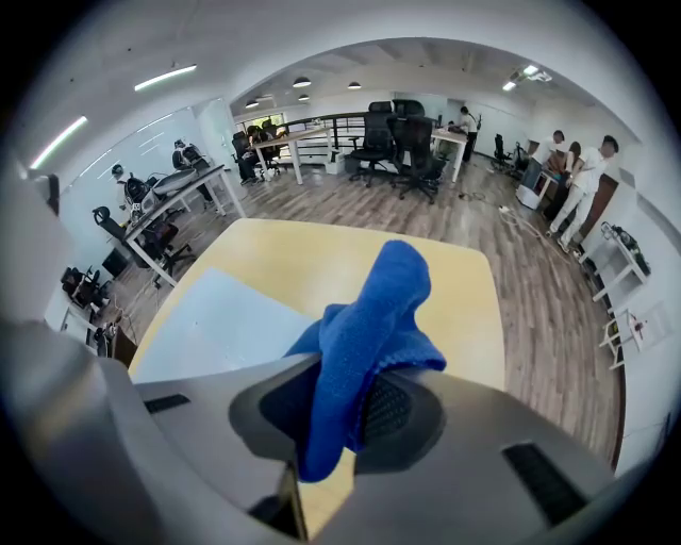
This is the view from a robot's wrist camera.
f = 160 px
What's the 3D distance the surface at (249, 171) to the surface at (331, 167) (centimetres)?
171.9 centimetres.
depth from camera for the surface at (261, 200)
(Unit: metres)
2.191 metres.
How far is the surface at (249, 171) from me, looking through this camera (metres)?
2.650 metres.
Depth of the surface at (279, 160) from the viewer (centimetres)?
331.8 centimetres.
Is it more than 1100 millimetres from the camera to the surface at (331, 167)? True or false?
True.
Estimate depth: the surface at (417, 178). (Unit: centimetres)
176.8 centimetres.
